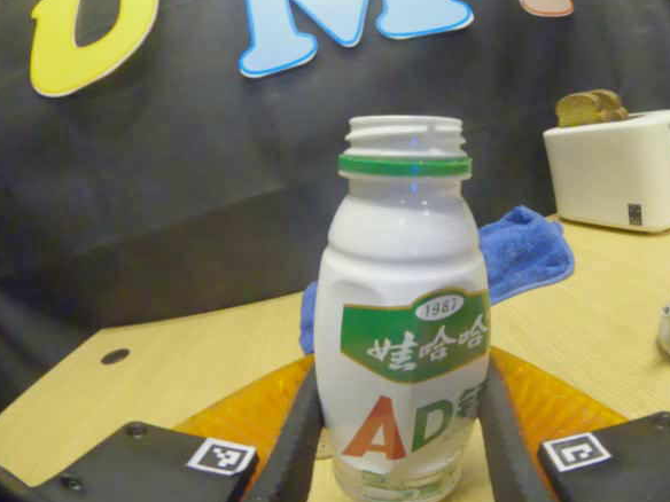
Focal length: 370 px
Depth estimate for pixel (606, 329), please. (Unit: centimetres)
That's 24.3 cm.
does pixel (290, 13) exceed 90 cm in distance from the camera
No
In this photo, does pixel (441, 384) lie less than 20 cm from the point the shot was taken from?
Yes
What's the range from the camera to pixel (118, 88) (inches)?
Roughly 18.0 in.
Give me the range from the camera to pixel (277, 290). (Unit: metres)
Estimated at 0.565 m.
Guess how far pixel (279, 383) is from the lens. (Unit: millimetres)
Around 127 mm.
